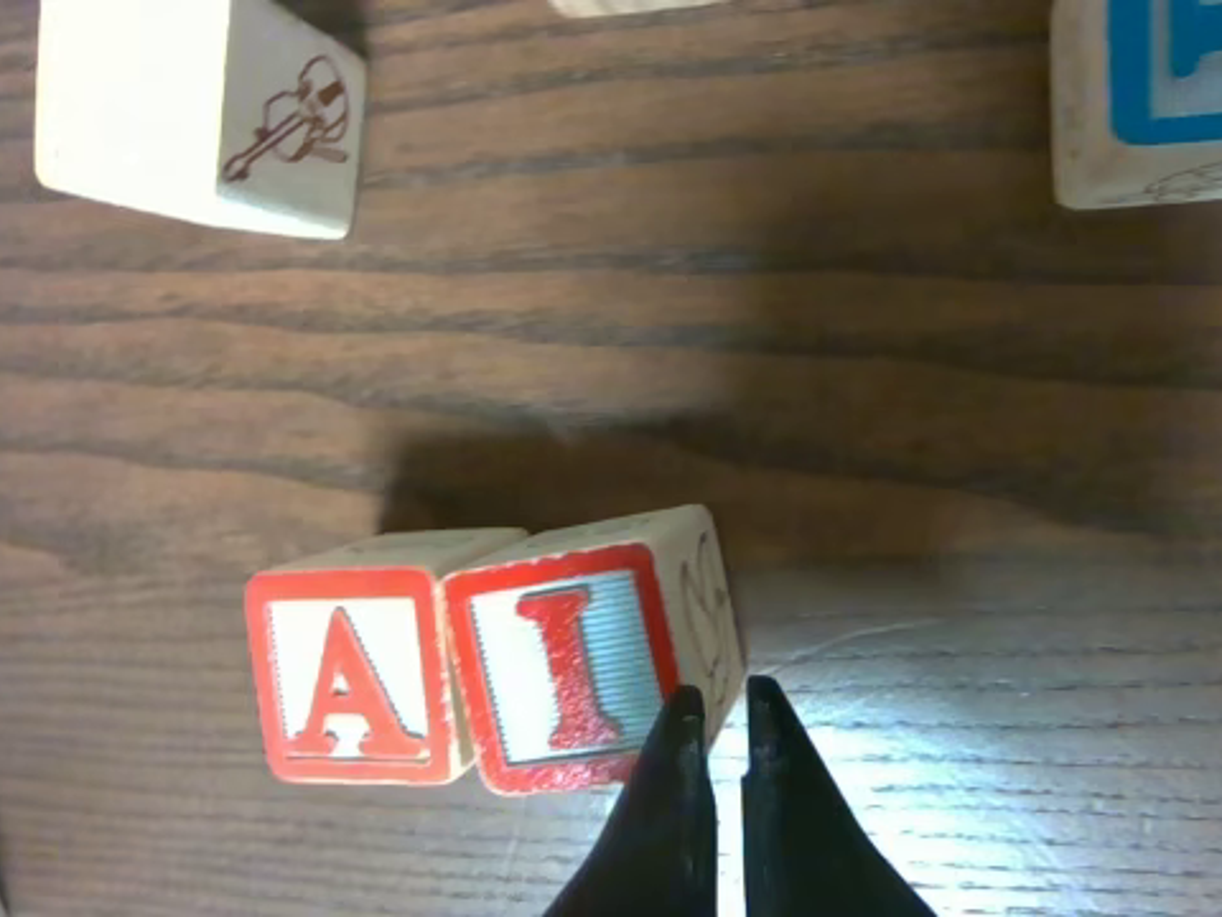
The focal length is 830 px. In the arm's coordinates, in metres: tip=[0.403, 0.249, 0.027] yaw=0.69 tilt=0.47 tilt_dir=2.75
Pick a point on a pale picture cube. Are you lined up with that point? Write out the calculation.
Pale picture cube: at (197, 90)
Going straight down, the gripper lands at: (752, 677)
Offset right in the picture ~ -0.068 m
Offset up in the picture ~ 0.082 m
Picture right, in the arm's axes = (cos(yaw), sin(yaw)) = (cos(0.69), sin(0.69)) = (0.771, 0.637)
Picture up, in the arm's axes = (-sin(yaw), cos(yaw)) = (-0.637, 0.771)
Move = offset right * picture right + offset up * picture up = -0.068 * (0.771, 0.637) + 0.082 * (-0.637, 0.771) = (-0.105, 0.020) m
Goal = tip + move = (0.403, 0.249) + (-0.105, 0.020) = (0.298, 0.269) m
Distance to move = sqrt((-0.105)**2 + 0.020**2) = 0.107 m
Lined up (within 0.02 m)? 0.107 >= 0.02, so no
